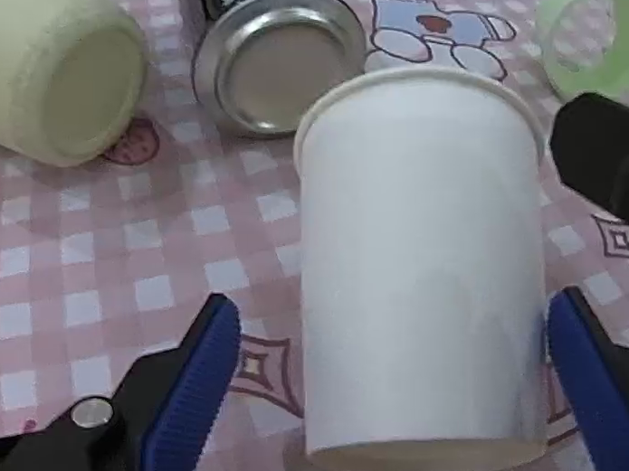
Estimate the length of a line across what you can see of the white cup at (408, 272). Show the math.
True span ≈ 5.6 cm
Opposite edges: (301, 274), (545, 270)
Apparent span = √((545 - 301)² + (274 - 270)²) = 244 px
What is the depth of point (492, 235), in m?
0.116
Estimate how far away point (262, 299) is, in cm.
16.4
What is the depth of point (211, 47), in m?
0.178
